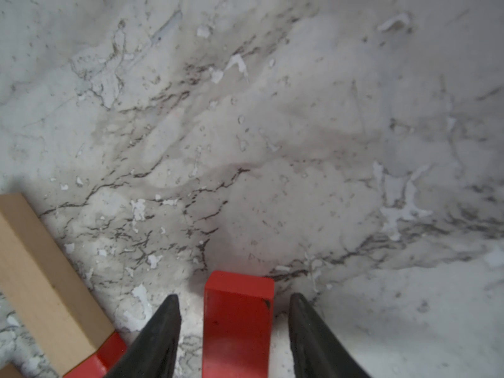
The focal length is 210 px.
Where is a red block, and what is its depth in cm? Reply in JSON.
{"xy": [238, 295], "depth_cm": 8.6}
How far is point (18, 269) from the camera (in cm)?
10.5
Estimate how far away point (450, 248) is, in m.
0.085
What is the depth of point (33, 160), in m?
0.114
